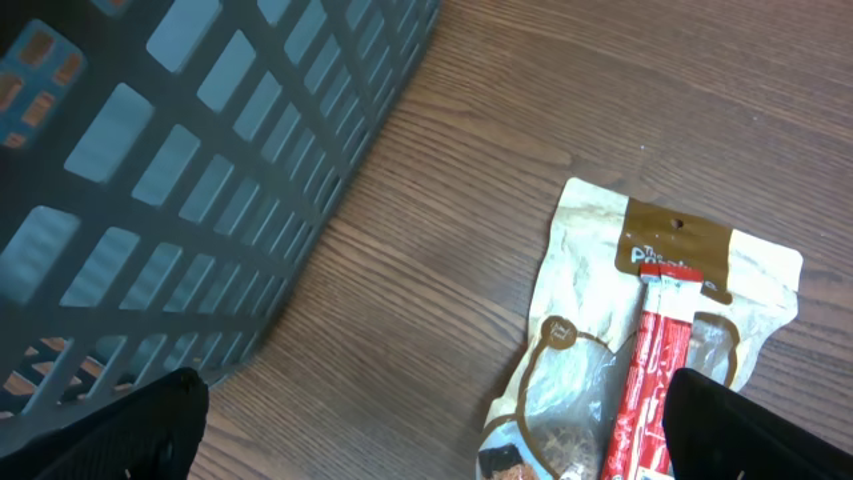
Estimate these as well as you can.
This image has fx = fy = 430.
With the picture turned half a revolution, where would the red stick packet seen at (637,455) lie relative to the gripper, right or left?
Left
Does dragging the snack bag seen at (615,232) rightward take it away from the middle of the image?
Yes
